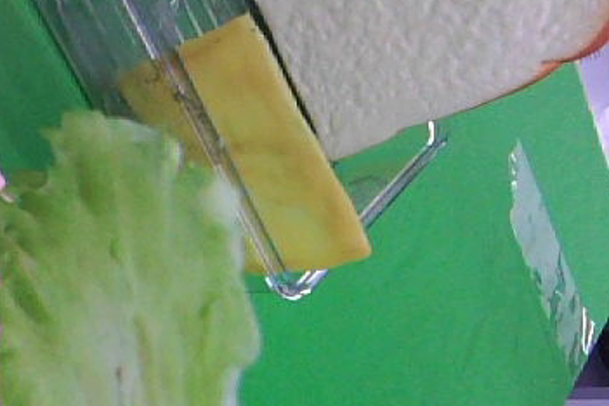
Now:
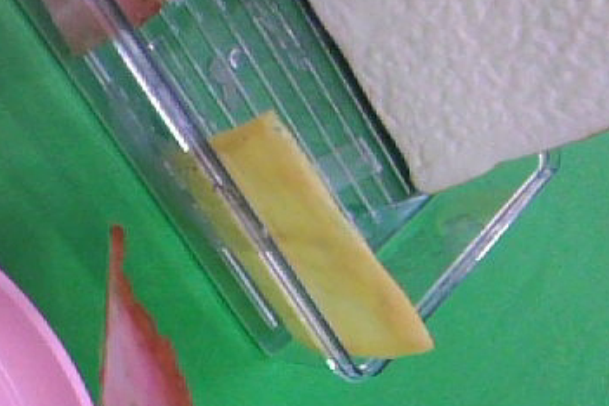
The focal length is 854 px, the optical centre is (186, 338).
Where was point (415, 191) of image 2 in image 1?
hidden
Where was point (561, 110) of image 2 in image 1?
[460, 78]
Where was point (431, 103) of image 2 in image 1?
[344, 70]
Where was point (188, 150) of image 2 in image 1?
[155, 57]
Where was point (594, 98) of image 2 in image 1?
[490, 67]
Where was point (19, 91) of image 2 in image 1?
out of view
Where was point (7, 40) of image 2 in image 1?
out of view
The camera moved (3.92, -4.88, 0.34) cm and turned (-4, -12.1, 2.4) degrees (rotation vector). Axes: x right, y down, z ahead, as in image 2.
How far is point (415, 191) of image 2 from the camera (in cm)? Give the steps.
In image 1: hidden, so can't triangulate
Estimated depth ~ 34.7 cm
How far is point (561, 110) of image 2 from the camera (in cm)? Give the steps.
In image 1: (460, 78)
Lens distortion: small
Corrected for the turn = (460, 78) rotated by (4, 12.1, -2.4) degrees = (673, -35)
Shift in y = -35 - 110 = -145 px
Pixels from centre = -35 - 338 = -373 px
Depth = (focal length * move down - pixels from centre * move ahead) / shift = (854 * (-4.88) - (-373) * 0.34) / (-145) = (-4167.52 - (-126.82)) / (-145) = -4040.7 / (-145) = 27.9 cm
